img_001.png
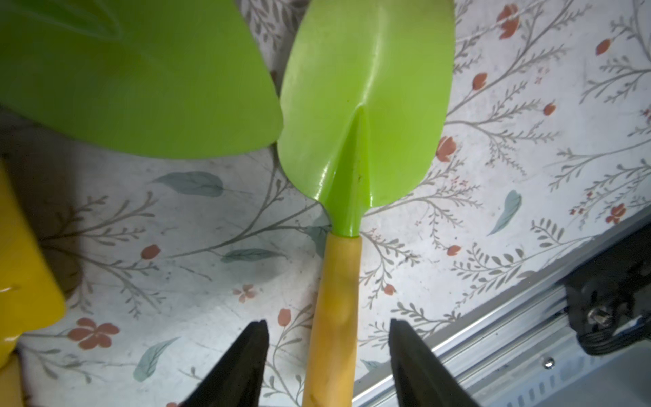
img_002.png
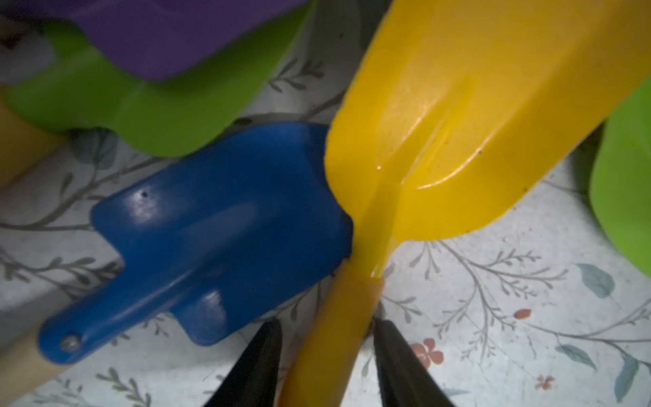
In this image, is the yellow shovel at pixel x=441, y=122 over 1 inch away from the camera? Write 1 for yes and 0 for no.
1

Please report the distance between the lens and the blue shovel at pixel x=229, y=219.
Around 3.0 inches.

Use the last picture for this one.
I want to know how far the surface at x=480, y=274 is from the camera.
The surface at x=480, y=274 sits about 3.7 inches away.

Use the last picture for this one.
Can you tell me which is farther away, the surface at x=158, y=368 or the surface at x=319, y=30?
My answer is the surface at x=158, y=368.

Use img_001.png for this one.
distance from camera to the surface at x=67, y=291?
The surface at x=67, y=291 sits about 3.8 inches away.

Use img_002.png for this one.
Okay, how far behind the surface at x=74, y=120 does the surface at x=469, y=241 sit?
Roughly 1.0 inches farther from the camera.

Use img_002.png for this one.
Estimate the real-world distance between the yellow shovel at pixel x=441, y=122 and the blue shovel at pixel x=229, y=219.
Around 2.8 inches, point to point.

